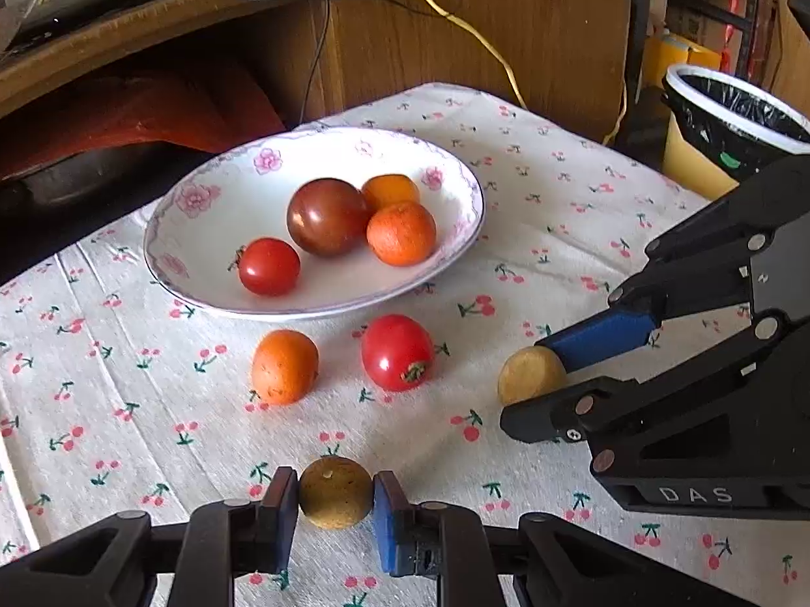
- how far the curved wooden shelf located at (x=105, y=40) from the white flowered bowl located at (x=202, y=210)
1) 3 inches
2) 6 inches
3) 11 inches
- 2) 6 inches
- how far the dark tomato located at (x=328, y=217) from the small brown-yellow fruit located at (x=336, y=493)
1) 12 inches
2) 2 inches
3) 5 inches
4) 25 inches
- 3) 5 inches
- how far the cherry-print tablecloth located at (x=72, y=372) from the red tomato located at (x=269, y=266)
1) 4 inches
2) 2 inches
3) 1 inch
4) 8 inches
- 1) 4 inches
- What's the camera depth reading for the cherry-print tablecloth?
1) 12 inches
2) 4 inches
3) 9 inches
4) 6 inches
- 3) 9 inches
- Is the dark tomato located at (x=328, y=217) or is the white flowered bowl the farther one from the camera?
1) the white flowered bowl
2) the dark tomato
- 1) the white flowered bowl
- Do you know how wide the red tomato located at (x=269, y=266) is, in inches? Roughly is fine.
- 1 inch
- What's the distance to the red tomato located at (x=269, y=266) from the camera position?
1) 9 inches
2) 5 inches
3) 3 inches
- 1) 9 inches
